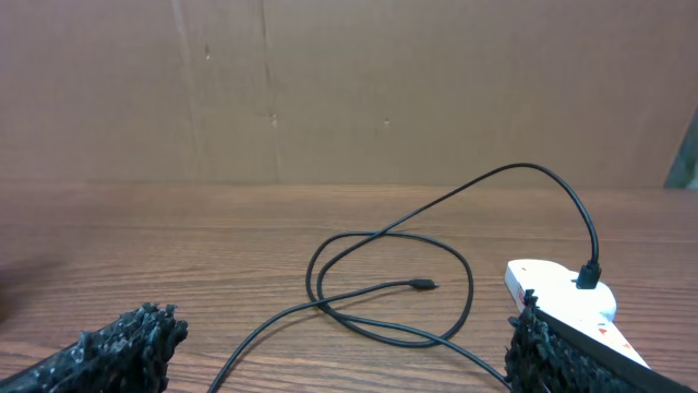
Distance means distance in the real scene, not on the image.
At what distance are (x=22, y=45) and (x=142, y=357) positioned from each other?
2.516ft

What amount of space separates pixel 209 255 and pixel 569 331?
434 millimetres

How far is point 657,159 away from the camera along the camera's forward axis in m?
0.591

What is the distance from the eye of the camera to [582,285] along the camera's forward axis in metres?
0.289

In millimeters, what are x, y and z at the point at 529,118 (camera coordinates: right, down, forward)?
(301, -125, 576)

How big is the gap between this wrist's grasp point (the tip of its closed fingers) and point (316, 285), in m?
0.303

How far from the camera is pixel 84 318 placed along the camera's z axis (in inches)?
13.88

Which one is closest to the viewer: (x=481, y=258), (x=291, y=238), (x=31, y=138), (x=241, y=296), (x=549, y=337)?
(x=549, y=337)

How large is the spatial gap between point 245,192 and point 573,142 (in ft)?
1.843

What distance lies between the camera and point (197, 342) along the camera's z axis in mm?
323

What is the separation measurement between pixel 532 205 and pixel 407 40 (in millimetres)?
326

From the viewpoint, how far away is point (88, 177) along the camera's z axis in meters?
0.682

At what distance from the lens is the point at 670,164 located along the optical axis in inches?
23.33

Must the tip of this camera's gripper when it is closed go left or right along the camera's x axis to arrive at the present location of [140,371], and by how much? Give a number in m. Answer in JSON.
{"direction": "left", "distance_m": 0.048}

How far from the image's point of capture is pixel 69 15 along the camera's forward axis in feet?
1.853

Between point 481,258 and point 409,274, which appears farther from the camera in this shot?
point 481,258

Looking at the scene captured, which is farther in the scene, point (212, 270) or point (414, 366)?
point (212, 270)

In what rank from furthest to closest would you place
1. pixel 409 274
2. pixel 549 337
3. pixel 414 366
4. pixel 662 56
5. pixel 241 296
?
pixel 662 56, pixel 409 274, pixel 241 296, pixel 414 366, pixel 549 337

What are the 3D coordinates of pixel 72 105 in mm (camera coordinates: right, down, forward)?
(-487, -159, 625)

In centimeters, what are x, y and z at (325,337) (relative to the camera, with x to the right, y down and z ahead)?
(-1.9, 13.2, 32.5)

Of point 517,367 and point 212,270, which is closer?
point 517,367

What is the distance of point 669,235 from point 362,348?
0.461 m

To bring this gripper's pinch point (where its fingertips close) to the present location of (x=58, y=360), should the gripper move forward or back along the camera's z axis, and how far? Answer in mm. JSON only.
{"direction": "back", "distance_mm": 33}

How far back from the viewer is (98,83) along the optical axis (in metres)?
0.605

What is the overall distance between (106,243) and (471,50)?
59.6 cm

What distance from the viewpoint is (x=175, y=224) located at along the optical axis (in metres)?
0.523

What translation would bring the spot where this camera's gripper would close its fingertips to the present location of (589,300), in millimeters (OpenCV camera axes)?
(198, 51, 190)
